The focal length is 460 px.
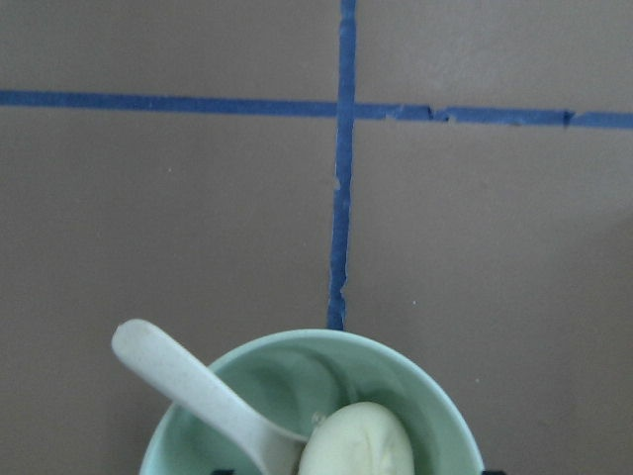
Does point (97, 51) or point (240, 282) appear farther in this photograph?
point (97, 51)

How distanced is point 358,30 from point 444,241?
13.7 cm

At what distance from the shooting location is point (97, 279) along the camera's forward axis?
24.9cm

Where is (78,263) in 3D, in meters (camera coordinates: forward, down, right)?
(0.251, 0.015, -0.131)

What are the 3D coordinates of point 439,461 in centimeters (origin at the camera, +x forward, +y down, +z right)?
(20.3, 10.0, 5.4)

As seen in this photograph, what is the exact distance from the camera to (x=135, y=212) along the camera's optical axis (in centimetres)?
25.5

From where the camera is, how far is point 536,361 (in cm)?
23.7

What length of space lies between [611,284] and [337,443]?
0.170m

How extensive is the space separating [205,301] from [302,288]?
52 mm

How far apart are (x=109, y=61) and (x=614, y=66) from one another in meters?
0.300

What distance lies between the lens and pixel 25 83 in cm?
27.2

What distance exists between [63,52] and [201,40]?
8.4cm

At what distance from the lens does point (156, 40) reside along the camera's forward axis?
276 mm

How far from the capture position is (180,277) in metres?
0.248

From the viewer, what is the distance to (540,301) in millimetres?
243

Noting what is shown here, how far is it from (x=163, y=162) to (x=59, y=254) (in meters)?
0.076

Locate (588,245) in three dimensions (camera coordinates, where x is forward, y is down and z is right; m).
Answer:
(0.248, 0.005, 0.147)

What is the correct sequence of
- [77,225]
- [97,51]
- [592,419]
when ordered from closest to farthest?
[592,419], [77,225], [97,51]

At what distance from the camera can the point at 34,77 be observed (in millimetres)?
273

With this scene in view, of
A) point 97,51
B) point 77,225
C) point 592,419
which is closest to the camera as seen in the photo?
point 592,419

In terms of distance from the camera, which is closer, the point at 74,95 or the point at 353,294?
the point at 353,294

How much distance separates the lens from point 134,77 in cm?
27.2

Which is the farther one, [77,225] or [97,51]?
[97,51]
